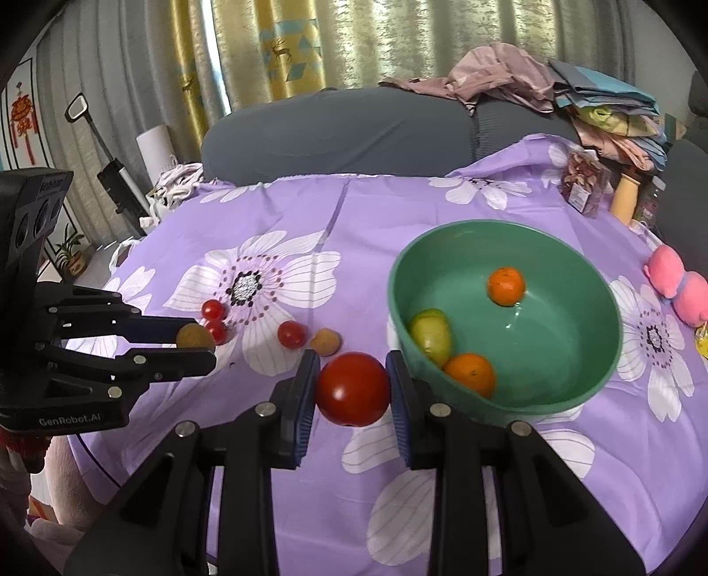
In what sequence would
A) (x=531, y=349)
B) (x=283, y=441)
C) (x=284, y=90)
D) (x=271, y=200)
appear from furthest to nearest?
(x=284, y=90), (x=271, y=200), (x=531, y=349), (x=283, y=441)

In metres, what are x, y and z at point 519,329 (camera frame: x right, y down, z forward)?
(0.165, 0.039, 0.236)

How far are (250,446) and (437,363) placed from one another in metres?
0.16

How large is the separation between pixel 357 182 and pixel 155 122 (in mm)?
1216

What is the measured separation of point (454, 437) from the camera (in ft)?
0.21

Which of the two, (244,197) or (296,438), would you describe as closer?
(296,438)

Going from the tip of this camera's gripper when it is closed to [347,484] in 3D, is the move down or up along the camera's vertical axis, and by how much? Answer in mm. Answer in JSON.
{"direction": "down", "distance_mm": 93}

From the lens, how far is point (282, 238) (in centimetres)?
37.8

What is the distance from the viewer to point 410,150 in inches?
21.57

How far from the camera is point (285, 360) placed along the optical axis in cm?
24.9

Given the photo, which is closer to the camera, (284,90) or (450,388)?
(450,388)

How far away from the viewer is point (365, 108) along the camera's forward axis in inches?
20.84

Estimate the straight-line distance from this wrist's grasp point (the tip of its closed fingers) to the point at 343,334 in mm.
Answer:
124

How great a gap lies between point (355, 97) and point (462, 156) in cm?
29.2

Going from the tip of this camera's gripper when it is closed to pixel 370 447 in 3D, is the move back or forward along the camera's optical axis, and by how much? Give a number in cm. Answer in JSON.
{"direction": "forward", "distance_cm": 2.9}

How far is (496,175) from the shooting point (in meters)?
0.50

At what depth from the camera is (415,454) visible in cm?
6.5

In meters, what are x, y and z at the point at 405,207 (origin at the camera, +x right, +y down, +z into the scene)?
(0.083, -0.137, 0.429)

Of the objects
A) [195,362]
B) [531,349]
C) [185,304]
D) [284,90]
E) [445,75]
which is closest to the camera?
[195,362]

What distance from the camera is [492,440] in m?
0.06

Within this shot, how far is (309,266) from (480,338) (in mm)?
198

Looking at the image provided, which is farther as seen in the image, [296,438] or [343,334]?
[343,334]

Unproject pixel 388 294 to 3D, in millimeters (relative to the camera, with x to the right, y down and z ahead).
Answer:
(24, 3, 192)

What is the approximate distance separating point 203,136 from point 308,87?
1.753ft

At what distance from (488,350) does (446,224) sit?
0.13 meters

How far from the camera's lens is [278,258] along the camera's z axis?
0.32 m

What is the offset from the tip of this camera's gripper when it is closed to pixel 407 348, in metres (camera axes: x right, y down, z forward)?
(0.031, -0.001, 0.035)
